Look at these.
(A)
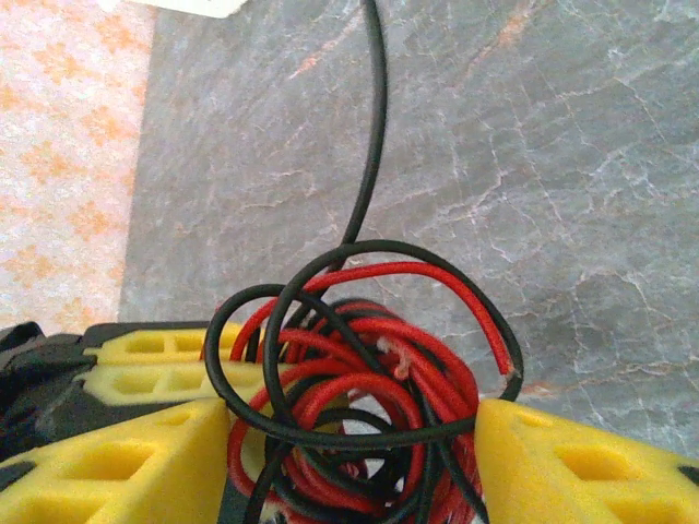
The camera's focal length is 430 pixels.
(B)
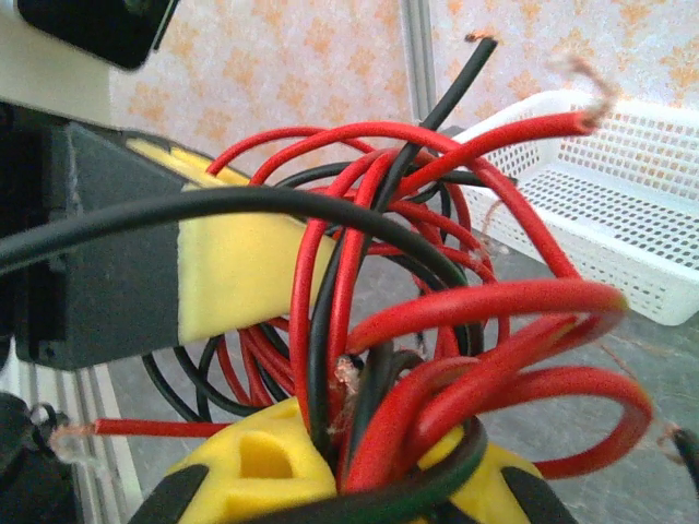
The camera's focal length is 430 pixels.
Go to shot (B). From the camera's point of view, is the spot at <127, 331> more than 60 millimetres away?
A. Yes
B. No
A

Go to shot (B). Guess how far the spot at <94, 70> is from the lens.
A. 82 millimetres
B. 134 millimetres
B

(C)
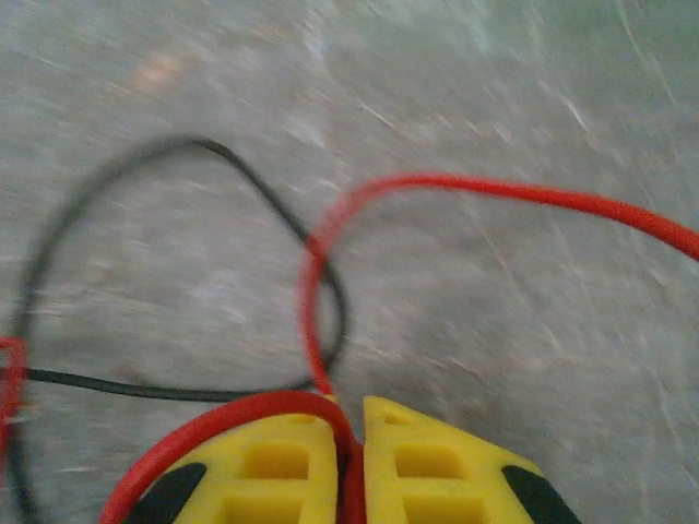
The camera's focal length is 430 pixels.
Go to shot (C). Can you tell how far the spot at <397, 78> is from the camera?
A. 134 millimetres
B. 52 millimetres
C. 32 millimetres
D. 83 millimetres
A

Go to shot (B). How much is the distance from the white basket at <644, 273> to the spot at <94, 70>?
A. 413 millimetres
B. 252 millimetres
A

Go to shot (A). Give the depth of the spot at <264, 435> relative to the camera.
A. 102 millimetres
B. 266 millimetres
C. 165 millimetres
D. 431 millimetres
A

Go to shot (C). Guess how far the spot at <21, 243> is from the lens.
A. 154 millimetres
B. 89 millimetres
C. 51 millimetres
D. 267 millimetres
A

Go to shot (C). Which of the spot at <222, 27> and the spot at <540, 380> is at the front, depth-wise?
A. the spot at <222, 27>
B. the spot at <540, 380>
B

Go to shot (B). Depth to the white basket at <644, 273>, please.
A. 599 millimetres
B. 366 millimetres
B

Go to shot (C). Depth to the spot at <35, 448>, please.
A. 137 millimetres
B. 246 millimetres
A

